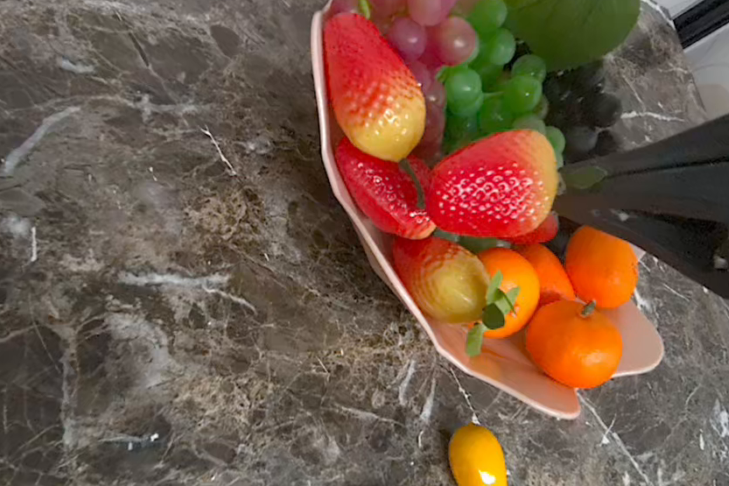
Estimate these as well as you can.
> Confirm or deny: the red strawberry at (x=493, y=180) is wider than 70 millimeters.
no
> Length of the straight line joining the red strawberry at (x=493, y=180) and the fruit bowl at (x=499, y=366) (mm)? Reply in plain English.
Just about 91 millimeters.
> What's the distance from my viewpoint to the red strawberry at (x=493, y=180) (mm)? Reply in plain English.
The camera is 218 millimeters from the red strawberry at (x=493, y=180).
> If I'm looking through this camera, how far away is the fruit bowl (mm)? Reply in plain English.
Depth: 268 millimeters.
